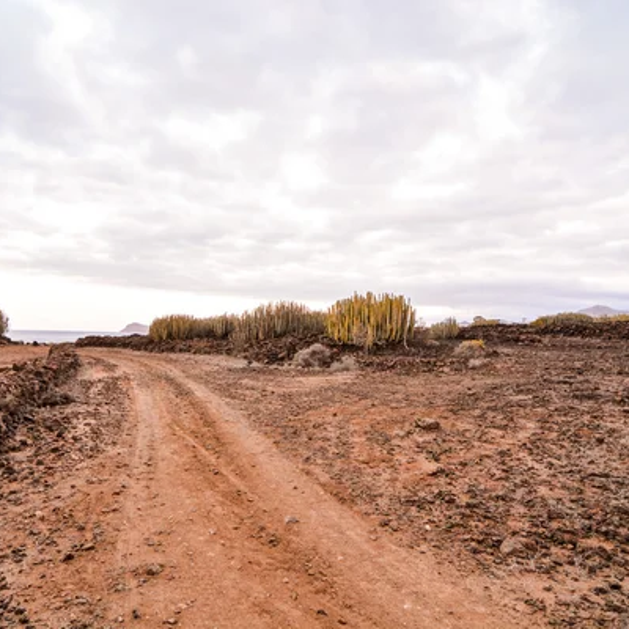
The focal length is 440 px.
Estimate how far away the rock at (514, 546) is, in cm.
297.1
